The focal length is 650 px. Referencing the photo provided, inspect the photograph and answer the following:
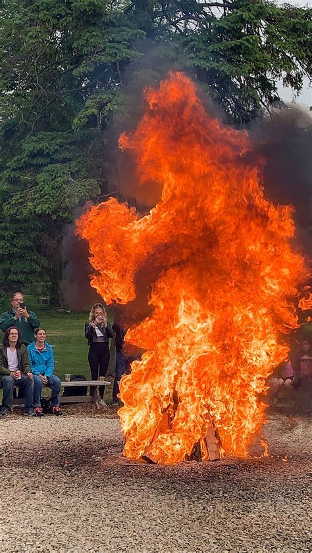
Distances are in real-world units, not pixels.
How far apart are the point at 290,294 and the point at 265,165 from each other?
176 centimetres

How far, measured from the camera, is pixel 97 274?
8844 millimetres

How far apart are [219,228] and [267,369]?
188cm

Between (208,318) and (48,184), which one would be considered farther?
(48,184)

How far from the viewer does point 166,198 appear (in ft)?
26.6

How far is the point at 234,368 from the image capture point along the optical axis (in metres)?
7.96

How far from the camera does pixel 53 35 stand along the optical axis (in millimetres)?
13617

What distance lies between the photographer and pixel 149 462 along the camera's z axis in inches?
291

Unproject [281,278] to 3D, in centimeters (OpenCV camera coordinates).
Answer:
(156, 2, 812)

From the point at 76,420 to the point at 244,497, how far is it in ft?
15.9

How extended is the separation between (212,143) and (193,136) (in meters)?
0.26

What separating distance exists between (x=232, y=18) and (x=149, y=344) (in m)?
8.24

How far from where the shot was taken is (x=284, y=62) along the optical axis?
1356 cm

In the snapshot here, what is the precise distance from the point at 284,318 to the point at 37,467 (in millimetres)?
3661

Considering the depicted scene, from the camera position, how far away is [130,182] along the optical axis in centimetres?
1216

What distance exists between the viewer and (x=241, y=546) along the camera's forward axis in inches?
201

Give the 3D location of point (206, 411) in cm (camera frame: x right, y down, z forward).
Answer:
(59, 160, 771)

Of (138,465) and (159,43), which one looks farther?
(159,43)

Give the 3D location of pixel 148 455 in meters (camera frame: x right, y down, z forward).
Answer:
(-0.09, 2.03, 7.39)

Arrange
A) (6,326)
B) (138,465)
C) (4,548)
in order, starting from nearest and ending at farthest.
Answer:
(4,548) → (138,465) → (6,326)

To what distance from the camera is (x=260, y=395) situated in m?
12.6

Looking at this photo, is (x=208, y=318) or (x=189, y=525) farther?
(x=208, y=318)

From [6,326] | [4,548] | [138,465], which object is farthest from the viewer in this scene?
[6,326]
